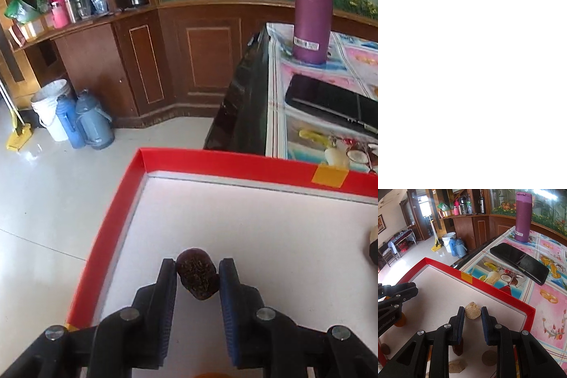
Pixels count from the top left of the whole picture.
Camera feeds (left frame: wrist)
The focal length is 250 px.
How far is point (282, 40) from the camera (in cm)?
38.9
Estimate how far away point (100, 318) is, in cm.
12.6
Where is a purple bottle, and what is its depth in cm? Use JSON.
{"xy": [313, 3], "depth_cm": 25.6}
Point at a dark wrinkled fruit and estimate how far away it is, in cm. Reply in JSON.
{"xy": [197, 278], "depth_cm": 11.4}
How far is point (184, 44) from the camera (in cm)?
113.9
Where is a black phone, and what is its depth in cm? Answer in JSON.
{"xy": [351, 111], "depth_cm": 22.8}
